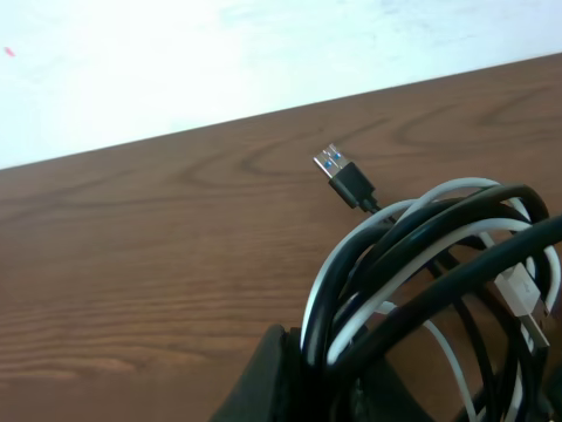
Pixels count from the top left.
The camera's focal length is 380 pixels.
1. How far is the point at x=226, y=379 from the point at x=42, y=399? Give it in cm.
About 18.4 centimetres apart.
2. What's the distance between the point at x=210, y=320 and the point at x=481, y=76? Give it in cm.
approx 45.8 centimetres
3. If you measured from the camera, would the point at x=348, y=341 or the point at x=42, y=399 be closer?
The point at x=348, y=341 is the nearer one.
